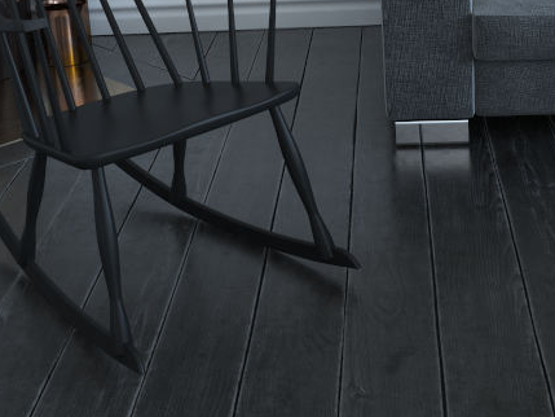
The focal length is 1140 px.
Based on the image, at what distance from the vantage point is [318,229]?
2361mm

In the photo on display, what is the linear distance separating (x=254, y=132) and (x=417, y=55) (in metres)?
0.53

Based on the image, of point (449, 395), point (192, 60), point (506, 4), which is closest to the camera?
point (449, 395)

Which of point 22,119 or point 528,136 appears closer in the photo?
point 22,119

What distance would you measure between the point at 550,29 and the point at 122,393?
1.38m

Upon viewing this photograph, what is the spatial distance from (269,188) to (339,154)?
257 mm

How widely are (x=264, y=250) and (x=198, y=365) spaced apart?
44 cm

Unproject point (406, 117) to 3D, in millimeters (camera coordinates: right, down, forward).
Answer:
(330, -230, 2931)

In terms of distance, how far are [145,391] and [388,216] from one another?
78 centimetres

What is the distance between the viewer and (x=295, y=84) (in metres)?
2.28

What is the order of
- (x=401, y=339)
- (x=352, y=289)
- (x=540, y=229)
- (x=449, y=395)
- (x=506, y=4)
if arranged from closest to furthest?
1. (x=449, y=395)
2. (x=401, y=339)
3. (x=352, y=289)
4. (x=540, y=229)
5. (x=506, y=4)

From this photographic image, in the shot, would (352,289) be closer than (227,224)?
Yes

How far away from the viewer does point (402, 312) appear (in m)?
2.26

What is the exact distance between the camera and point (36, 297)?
2.40 metres

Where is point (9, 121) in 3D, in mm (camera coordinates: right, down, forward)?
(-783, -251, 3343)

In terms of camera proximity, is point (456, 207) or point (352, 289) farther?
point (456, 207)

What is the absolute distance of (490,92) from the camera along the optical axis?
2885mm

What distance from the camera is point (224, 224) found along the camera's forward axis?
8.53 feet

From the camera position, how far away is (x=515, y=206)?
263 cm

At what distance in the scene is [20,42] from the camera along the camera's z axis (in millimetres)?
2079

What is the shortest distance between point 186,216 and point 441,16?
31.3 inches

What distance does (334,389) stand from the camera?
2050 millimetres

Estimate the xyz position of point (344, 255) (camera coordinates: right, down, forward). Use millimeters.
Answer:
(134, 90, 2348)
